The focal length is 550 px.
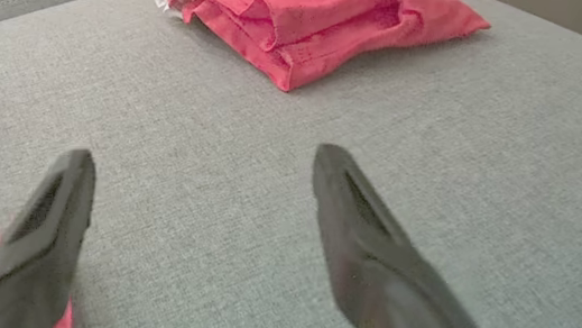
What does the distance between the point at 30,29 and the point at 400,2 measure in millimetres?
278

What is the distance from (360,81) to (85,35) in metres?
0.203

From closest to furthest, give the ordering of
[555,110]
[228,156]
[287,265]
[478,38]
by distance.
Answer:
[287,265] < [228,156] < [555,110] < [478,38]

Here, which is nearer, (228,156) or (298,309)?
(298,309)

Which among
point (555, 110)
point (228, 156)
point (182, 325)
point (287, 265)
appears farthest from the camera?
point (555, 110)

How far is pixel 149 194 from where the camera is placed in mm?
251

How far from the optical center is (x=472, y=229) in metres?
0.247

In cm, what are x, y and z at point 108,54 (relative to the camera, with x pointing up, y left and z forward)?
(7.3, 12.3, 35.4)

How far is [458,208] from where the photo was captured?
255mm

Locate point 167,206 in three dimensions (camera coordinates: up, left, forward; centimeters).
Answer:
(-1.9, 5.6, 24.7)

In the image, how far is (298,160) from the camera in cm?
27.3

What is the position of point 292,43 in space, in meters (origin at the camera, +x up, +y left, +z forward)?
(0.068, 0.000, 0.309)

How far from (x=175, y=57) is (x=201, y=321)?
19.0 centimetres

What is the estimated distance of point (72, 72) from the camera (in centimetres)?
33.4

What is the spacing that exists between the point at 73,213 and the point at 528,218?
0.211 meters

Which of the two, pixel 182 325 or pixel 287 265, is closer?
pixel 182 325

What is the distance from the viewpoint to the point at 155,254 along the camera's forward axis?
22.8cm

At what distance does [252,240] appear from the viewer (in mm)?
236

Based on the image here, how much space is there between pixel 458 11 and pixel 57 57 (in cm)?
25.9

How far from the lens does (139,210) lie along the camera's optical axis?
0.244m

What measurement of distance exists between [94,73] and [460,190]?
22.1 centimetres

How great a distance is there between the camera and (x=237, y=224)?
0.793 feet

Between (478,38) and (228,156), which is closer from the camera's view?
(228,156)
